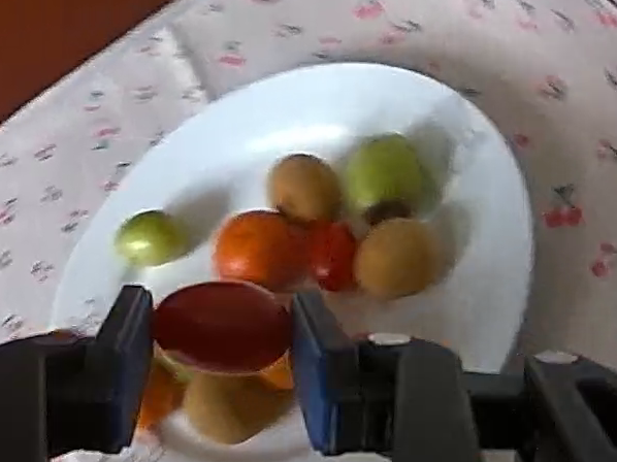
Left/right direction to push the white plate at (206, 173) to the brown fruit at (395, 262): right.
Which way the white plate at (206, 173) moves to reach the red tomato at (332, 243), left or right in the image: right.
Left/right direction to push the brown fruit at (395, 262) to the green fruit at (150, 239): left.
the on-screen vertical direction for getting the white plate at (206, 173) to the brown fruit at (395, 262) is down
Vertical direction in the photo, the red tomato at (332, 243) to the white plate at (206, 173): up.
